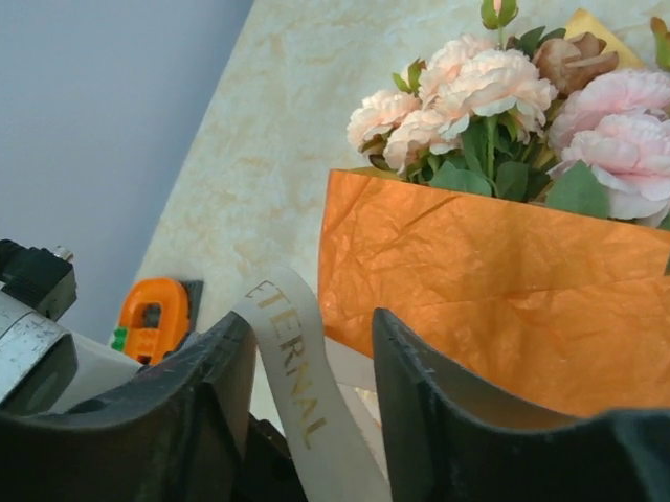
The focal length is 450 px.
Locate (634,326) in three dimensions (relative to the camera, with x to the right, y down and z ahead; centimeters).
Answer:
(16.5, 4.2, 25.1)

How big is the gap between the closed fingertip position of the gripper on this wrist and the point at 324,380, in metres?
0.022

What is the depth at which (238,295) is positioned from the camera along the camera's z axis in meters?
0.506

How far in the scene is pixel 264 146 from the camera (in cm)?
55.7

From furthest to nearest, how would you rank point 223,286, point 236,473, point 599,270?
point 223,286, point 599,270, point 236,473

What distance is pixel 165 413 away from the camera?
0.066 m

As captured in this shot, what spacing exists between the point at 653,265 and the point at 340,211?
209mm

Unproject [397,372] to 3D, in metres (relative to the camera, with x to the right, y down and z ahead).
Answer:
(0.014, 0.028, 0.104)

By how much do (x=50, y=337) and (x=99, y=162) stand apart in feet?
1.990

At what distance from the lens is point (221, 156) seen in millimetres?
606

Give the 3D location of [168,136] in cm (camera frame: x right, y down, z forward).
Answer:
(-25.9, -17.7, 69.3)

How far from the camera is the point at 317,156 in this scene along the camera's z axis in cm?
49.7

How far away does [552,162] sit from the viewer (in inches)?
13.02

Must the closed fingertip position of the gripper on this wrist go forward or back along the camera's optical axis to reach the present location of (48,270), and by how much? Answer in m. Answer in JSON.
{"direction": "back", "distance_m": 0.040}

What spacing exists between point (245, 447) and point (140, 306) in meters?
0.488

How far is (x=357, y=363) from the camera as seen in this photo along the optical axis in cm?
34.6

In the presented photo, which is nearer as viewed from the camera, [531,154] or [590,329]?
[590,329]

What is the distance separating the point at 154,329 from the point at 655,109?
0.514 metres

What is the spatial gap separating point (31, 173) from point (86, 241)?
11.6 cm

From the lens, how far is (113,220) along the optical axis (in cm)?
66.3

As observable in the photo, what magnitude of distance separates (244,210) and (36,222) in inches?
11.53

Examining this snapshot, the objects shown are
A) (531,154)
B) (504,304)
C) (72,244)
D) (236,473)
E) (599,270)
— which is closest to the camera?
(236,473)

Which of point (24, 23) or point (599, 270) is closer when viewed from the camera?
point (599, 270)

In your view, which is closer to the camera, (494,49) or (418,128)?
(494,49)

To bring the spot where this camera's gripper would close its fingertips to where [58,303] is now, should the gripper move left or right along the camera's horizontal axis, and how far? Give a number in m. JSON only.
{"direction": "left", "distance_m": 0.063}

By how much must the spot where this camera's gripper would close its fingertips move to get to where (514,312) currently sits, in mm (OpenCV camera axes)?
(122, 17, 141)

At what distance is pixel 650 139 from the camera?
0.245m
